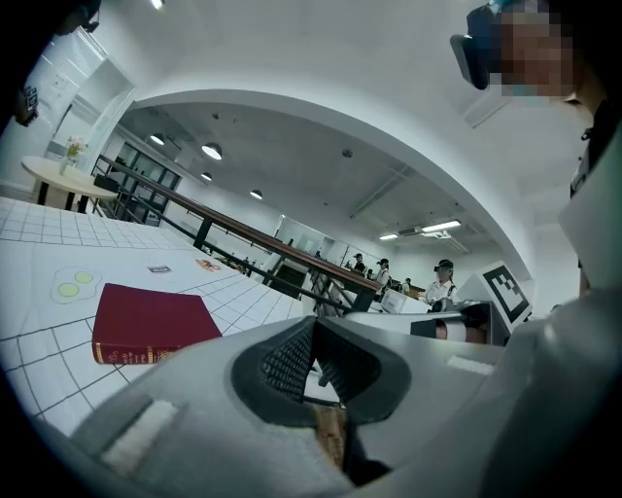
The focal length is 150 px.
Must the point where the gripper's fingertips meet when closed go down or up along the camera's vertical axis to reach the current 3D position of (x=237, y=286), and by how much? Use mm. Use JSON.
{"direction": "down", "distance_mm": 118}

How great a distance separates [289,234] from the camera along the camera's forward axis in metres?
5.365

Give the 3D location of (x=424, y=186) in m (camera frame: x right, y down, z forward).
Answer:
(2.442, -1.317, 2.654)

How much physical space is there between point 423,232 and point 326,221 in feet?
10.292

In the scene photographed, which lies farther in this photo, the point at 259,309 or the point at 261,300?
the point at 261,300

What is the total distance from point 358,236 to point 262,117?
4619 mm

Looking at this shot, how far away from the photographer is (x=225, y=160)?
185.77 inches

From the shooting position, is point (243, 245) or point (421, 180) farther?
point (243, 245)

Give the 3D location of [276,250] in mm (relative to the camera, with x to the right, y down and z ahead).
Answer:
(-236, 29, 917)

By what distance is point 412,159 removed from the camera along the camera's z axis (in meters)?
1.045

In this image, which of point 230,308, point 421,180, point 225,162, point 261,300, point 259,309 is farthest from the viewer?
point 225,162

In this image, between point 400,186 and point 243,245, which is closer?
point 400,186

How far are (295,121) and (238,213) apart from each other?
3.935 meters

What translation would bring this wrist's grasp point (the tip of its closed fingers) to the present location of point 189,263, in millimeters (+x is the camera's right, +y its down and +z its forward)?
(-538, 20, 402)

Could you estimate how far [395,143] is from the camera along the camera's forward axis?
0.994 metres

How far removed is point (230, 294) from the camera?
0.478m

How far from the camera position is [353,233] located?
5239 millimetres

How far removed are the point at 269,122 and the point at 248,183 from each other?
283.7cm

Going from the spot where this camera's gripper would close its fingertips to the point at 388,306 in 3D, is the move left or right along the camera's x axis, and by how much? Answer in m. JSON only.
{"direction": "right", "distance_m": 0.809}

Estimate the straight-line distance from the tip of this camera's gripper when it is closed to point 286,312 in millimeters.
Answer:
502

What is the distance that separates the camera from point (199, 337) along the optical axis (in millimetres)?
193

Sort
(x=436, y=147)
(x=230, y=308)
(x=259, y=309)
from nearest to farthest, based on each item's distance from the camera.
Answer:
(x=230, y=308)
(x=259, y=309)
(x=436, y=147)

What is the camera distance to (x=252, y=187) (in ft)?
16.633

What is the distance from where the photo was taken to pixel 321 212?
5.177 metres

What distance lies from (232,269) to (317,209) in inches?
185.22

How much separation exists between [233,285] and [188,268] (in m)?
0.195

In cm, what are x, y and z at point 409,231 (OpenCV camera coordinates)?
(286.4, -44.3, 390.6)
